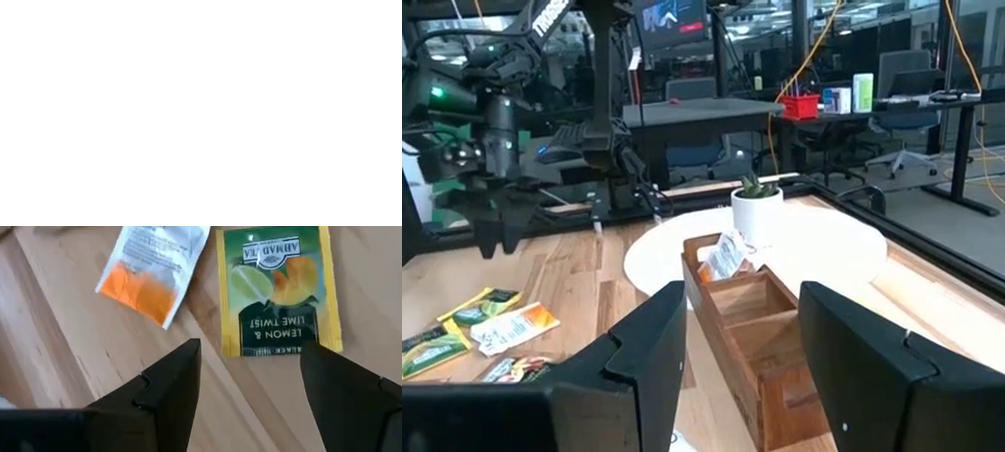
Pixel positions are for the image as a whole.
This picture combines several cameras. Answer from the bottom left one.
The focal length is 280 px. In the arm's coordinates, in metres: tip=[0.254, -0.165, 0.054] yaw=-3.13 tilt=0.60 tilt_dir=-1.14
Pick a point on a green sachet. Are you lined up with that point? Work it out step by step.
Green sachet: pixel (278, 286)
Going straight down, the gripper lands at: (273, 356)
Error right in the image ≈ 0.004 m
Error up in the image ≈ 0.039 m
Image right, in the arm's axes = (cos(yaw), sin(yaw)) = (cos(-3.13), sin(-3.13)) = (-1.000, -0.012)
Image up, in the arm's axes = (-sin(yaw), cos(yaw)) = (0.012, -1.000)
Move = error right · image right + error up · image up = 0.004 · (-1.000, -0.012) + 0.039 · (0.012, -1.000) = (-0.004, -0.039) m
New position = tip + move = (0.254, -0.165) + (-0.004, -0.039) = (0.250, -0.204) m
Distance to move = √((-0.004)² + (-0.039)²) = 0.039 m
Lined up (within 0.02 m)? 0.039 ≥ 0.02, so no
